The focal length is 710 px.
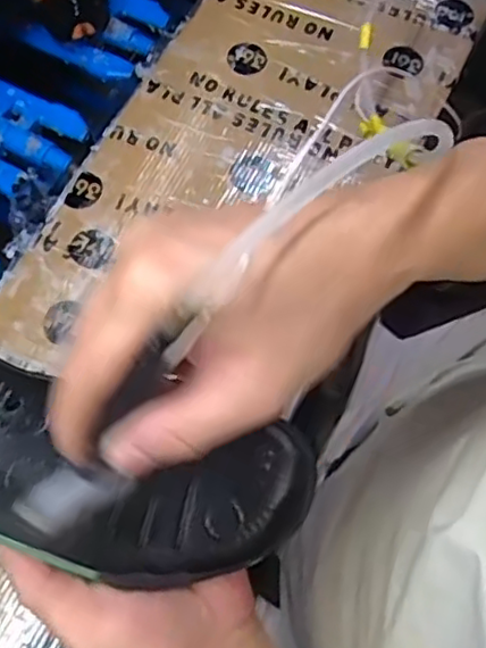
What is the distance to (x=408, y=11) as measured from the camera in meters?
0.603

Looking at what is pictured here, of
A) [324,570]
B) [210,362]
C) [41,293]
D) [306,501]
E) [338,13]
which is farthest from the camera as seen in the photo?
[338,13]

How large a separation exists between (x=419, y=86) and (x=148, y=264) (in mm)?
434

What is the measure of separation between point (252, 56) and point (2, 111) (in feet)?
0.778

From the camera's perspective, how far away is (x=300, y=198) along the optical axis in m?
0.216

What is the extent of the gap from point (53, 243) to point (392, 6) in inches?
14.45

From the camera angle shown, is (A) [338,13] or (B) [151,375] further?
(A) [338,13]

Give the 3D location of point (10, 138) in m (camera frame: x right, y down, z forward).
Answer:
(-0.210, -0.167, 0.610)

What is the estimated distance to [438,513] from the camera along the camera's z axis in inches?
12.72

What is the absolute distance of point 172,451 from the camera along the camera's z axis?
0.851 ft

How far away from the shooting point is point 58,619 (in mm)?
352

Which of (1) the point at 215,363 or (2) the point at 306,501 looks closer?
(1) the point at 215,363

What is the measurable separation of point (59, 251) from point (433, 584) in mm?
352

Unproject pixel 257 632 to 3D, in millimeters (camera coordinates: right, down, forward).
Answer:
(6, 151, 390)

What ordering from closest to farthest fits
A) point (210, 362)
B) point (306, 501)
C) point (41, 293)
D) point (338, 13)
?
point (210, 362) < point (306, 501) < point (41, 293) < point (338, 13)

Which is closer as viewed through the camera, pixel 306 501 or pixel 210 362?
pixel 210 362

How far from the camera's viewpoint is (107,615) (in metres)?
0.354

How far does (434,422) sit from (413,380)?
0.500 ft

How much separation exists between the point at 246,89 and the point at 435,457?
34.2 cm

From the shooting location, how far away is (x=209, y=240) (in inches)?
9.60

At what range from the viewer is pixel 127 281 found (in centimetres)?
23.7

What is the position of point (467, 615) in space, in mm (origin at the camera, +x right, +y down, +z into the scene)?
(87, 111, 306)

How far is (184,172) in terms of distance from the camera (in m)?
0.556
